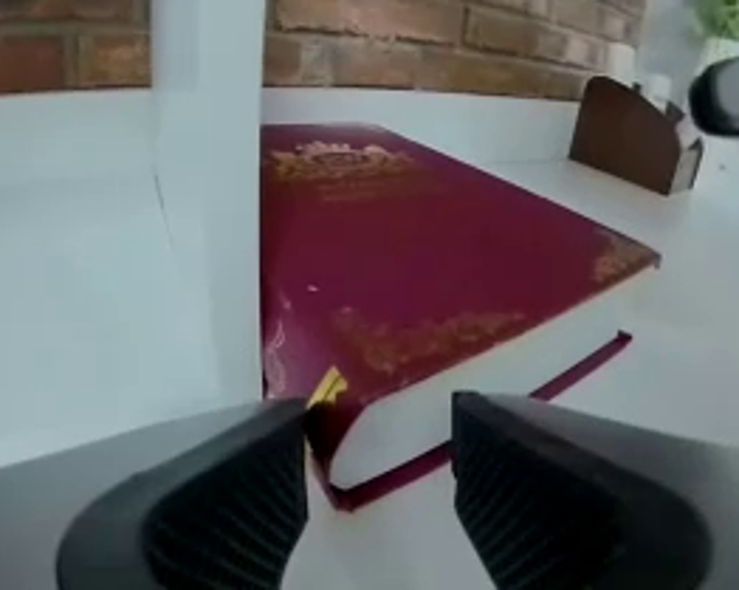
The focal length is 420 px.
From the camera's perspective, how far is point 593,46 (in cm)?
57.3

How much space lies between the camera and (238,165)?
0.332ft

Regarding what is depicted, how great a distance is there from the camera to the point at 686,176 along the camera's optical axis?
0.457 metres

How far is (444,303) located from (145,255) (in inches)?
6.70

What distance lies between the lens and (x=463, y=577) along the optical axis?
112 millimetres

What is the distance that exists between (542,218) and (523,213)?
0.011 metres

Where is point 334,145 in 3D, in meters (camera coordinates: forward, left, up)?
(0.283, 0.025, 0.104)

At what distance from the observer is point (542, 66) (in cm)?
53.9

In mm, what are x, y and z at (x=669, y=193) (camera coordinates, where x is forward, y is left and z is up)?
(449, -373, 112)

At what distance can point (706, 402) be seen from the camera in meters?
0.171

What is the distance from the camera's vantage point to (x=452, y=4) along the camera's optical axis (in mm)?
416

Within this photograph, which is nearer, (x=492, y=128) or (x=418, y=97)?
(x=418, y=97)

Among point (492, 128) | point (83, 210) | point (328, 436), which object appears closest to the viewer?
point (328, 436)

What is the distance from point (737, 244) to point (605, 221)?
14.9 centimetres

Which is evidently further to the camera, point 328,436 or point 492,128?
point 492,128

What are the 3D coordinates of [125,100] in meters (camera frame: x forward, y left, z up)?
(0.257, 0.176, 0.131)

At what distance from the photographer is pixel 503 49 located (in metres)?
0.487

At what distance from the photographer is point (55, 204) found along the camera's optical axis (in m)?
0.243

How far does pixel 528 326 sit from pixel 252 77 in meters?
0.109

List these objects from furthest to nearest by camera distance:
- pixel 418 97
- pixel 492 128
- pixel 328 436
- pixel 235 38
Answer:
pixel 492 128
pixel 418 97
pixel 328 436
pixel 235 38

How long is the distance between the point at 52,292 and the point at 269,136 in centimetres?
17.4

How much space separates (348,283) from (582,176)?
455 mm
